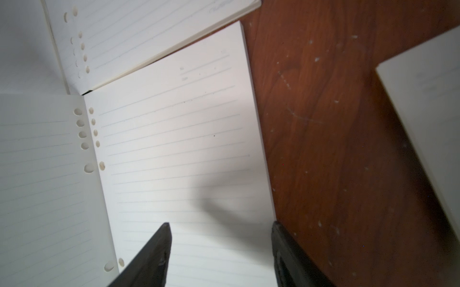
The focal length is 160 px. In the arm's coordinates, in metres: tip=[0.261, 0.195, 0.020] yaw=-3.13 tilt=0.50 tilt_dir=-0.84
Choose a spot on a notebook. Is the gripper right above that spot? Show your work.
Notebook: at (128, 157)
Spot straight below the gripper: (232, 222)
Offset right in the image: about -0.091 m
Offset up in the image: about 0.035 m
Image right, in the arm's axes = (cos(yaw), sin(yaw)) = (cos(-3.13), sin(-3.13)) = (-1.000, -0.012)
Image up, in the arm's axes = (-sin(yaw), cos(yaw)) = (0.012, -1.000)
Move = offset right * image right + offset up * image up = -0.091 * (-1.000, -0.012) + 0.035 * (0.012, -1.000) = (0.091, -0.034) m
Goal = tip + move = (0.261, 0.195) + (0.091, -0.034) = (0.352, 0.161) m
Distance to move = sqrt(0.091^2 + (-0.034)^2) = 0.097 m
Lined up (within 0.02 m)? 0.097 >= 0.02, so no
